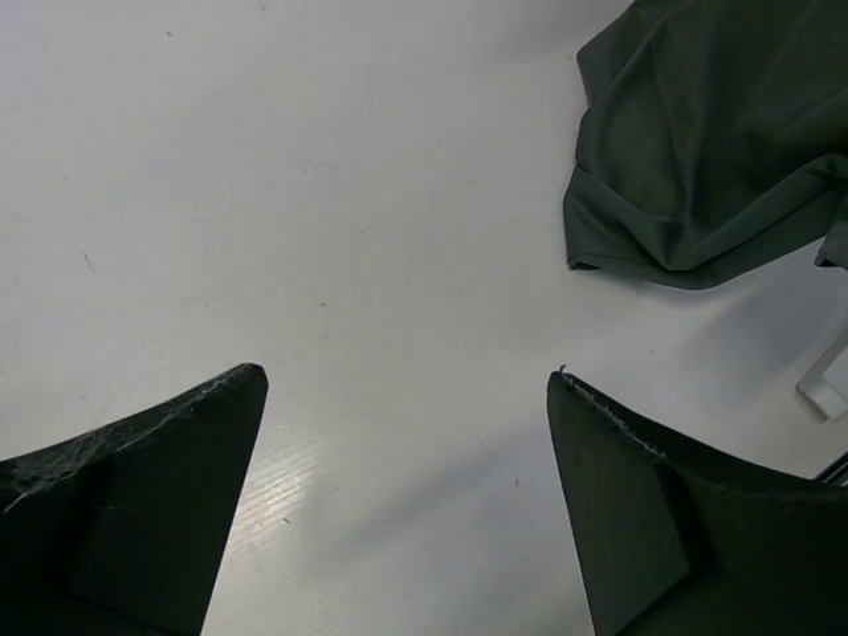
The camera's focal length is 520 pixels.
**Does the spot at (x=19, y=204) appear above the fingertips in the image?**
yes

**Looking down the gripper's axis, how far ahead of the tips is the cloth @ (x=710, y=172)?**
22.4 cm

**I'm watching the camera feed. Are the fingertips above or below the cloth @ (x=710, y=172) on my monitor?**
below

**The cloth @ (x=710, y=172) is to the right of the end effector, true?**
yes

